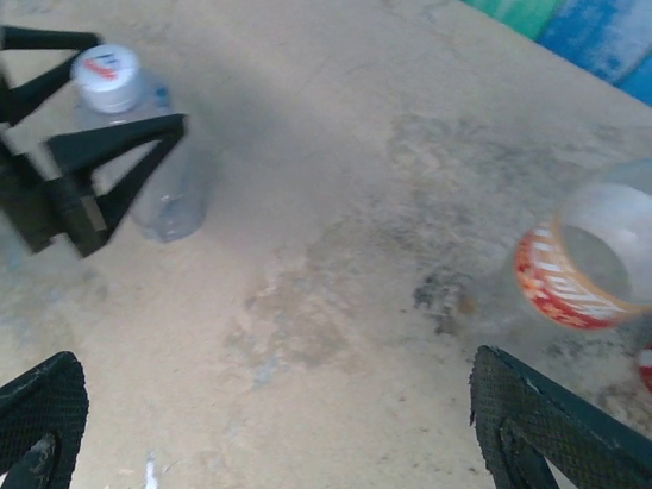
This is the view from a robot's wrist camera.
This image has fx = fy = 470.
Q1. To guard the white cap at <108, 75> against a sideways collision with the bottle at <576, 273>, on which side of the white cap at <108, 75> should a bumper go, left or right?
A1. Right.

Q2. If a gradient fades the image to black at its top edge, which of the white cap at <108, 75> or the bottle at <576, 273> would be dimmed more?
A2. The white cap.

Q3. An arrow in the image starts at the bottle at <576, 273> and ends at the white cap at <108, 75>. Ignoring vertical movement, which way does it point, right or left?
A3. Left.

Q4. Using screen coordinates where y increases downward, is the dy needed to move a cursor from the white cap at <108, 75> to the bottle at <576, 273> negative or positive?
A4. Positive.

